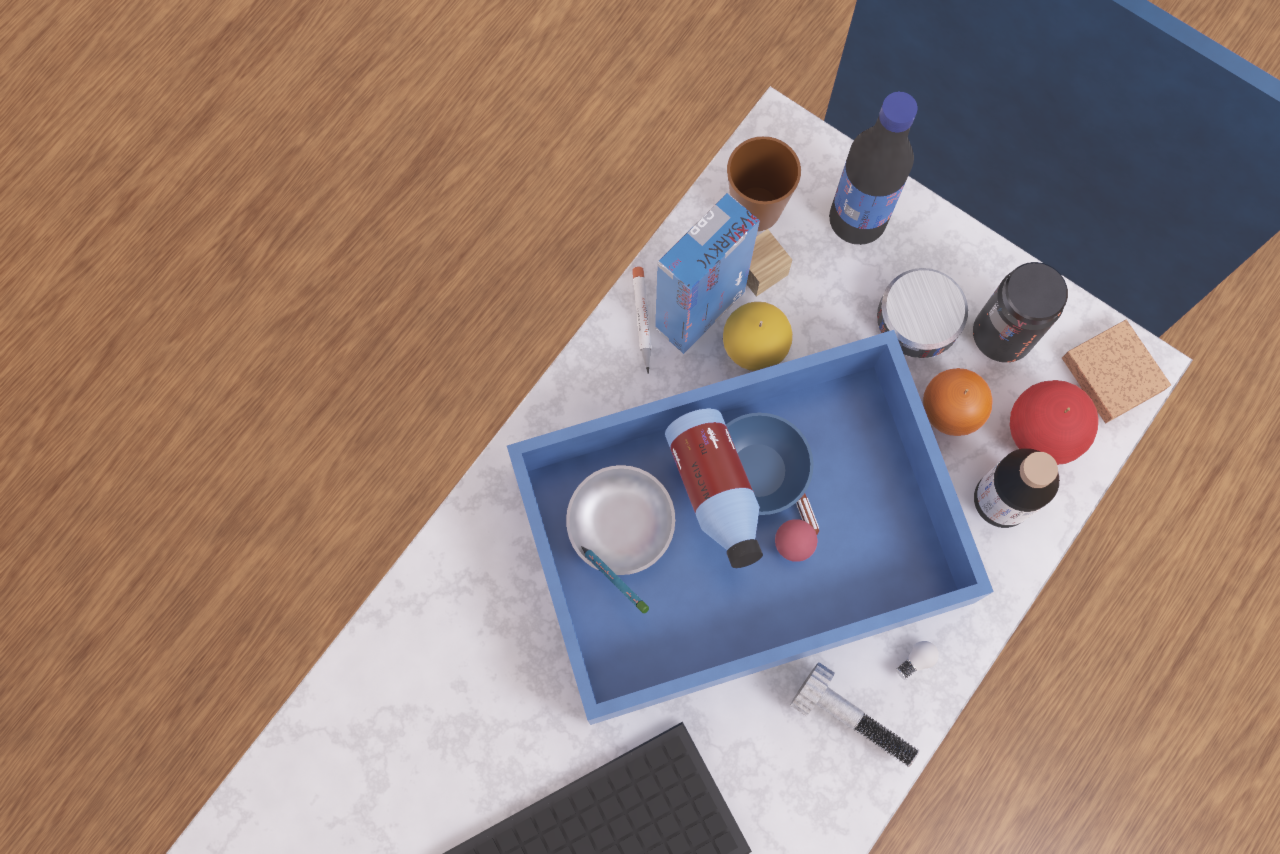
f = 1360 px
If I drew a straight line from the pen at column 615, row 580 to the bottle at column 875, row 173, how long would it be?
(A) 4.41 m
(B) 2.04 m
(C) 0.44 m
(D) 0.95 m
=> C
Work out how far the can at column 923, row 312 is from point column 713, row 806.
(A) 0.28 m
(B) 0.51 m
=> B
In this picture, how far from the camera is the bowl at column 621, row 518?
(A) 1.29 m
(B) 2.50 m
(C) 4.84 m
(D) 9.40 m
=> A
